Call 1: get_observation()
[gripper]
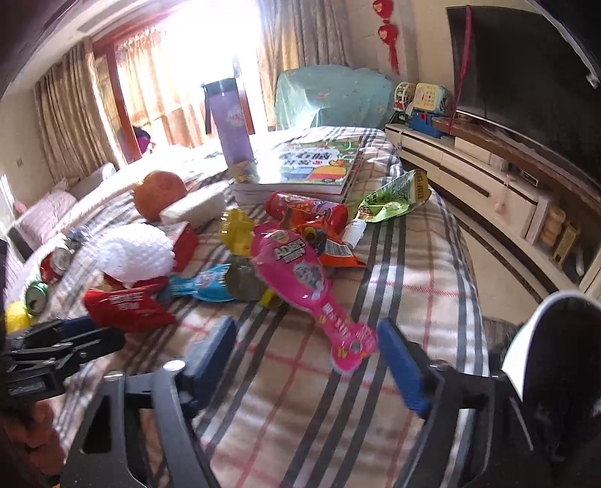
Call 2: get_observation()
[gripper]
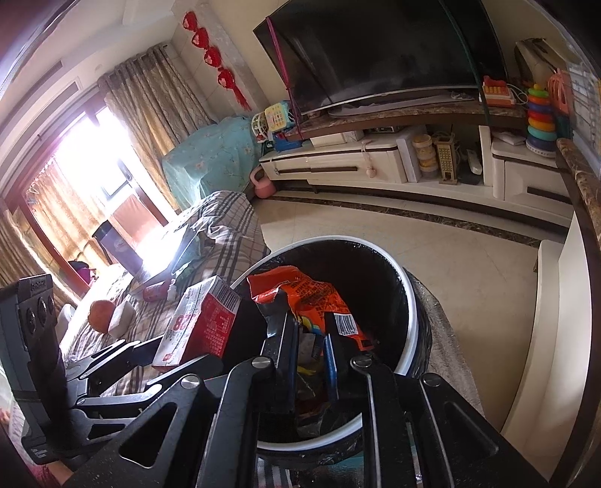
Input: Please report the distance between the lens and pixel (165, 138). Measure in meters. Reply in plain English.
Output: Depth: 1.946 m.
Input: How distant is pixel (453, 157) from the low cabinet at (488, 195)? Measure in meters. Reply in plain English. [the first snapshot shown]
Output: Somewhere around 0.279 m.
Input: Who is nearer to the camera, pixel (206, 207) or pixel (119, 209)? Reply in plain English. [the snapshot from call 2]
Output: Pixel (206, 207) is the nearer one.
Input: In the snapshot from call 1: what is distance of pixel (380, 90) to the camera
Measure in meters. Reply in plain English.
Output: 1.269 m or so.
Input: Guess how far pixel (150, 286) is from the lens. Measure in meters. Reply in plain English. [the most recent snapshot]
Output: Somewhere near 0.377 m.
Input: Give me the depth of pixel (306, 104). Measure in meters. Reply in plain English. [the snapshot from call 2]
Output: Depth: 1.206 m.
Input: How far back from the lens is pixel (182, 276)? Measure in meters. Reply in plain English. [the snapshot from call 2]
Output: Approximately 0.363 m.
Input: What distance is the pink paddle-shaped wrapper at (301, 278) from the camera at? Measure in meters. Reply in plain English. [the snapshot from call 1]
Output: About 0.131 m from the camera.
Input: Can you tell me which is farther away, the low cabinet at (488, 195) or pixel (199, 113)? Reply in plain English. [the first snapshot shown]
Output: Pixel (199, 113), I'd say.
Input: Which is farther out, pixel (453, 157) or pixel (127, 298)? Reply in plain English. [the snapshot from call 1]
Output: Pixel (453, 157), I'd say.
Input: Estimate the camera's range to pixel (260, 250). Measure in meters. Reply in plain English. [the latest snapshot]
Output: Around 0.430 m.
